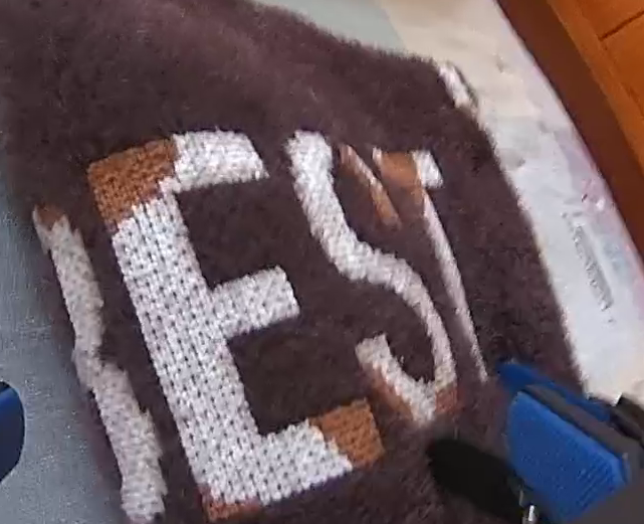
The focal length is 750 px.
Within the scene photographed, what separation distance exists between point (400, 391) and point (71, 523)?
0.11m

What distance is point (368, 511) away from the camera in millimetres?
199

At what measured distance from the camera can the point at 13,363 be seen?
21.1 cm

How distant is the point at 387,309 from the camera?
235 mm

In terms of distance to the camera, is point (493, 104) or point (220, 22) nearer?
point (220, 22)

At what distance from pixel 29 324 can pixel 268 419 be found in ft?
0.28

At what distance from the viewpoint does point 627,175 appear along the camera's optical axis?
75.1 centimetres

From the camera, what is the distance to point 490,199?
1.106 feet

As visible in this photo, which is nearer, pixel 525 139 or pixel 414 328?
pixel 414 328

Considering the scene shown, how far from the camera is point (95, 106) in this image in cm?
20.0

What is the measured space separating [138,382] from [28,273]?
6.7 cm

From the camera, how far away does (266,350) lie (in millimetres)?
198

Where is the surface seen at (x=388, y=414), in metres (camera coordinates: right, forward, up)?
(0.020, 0.215, -0.045)

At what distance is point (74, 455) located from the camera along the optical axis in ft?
0.70

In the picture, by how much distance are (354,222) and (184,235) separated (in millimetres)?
67

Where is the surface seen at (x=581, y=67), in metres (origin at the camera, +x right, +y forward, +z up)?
(0.287, 0.762, 0.208)

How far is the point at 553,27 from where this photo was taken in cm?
77.3

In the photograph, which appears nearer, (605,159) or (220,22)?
(220,22)

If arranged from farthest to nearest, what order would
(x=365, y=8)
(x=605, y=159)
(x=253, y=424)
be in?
(x=605, y=159) > (x=365, y=8) > (x=253, y=424)

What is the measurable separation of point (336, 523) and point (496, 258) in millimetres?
160

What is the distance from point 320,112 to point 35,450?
149mm

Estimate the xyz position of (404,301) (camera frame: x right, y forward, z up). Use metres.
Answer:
(0.027, 0.246, -0.013)

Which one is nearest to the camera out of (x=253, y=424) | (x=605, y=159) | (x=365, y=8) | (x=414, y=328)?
(x=253, y=424)
